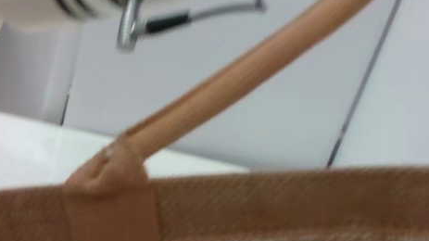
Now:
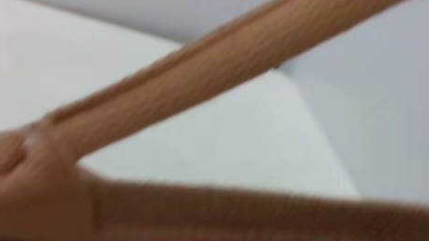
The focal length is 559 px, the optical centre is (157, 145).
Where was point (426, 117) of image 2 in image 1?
out of view
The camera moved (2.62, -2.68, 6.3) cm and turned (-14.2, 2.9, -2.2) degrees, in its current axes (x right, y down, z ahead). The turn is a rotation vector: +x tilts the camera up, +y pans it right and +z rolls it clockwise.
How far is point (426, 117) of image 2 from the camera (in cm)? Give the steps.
Same point in image 1: out of view, so can't triangulate
Depth by eye ~ 55.6 cm
